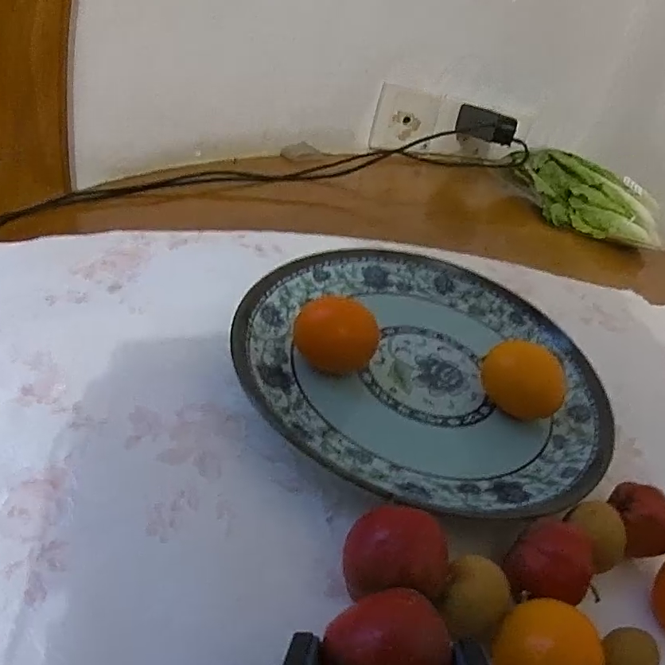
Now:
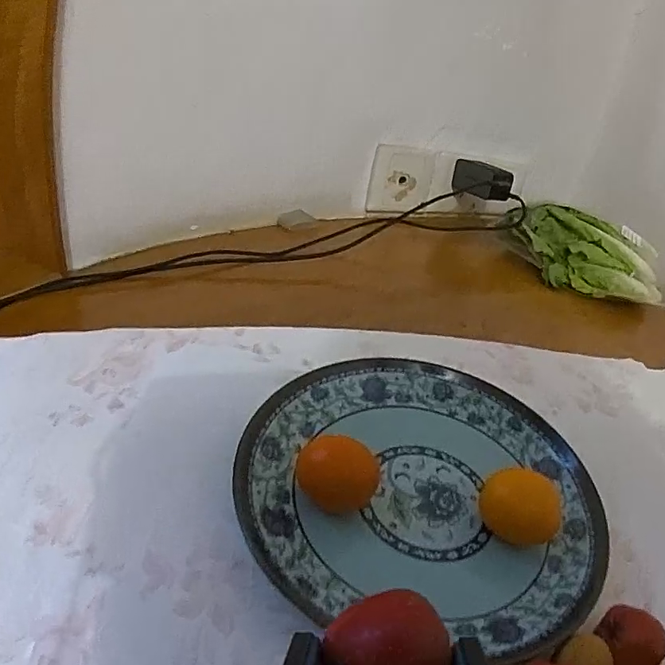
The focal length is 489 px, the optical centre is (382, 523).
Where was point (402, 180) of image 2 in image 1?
[406, 120]
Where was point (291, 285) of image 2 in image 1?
[294, 201]
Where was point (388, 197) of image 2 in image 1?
[392, 136]
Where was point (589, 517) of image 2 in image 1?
[593, 403]
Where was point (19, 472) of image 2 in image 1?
[11, 346]
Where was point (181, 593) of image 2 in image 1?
[168, 443]
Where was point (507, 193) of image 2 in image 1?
[511, 137]
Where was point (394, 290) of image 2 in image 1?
[397, 211]
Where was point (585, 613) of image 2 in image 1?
[594, 483]
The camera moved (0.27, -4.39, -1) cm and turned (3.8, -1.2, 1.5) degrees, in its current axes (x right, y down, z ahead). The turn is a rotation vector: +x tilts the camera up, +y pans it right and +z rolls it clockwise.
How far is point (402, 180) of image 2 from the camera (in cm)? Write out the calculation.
Same point in image 1: (406, 120)
Lens distortion: too large to triangulate
Depth by eye ≈ 47.0 cm
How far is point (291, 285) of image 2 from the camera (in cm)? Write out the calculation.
Same point in image 1: (294, 201)
Lens distortion: too large to triangulate
Depth by eye ≈ 36.0 cm
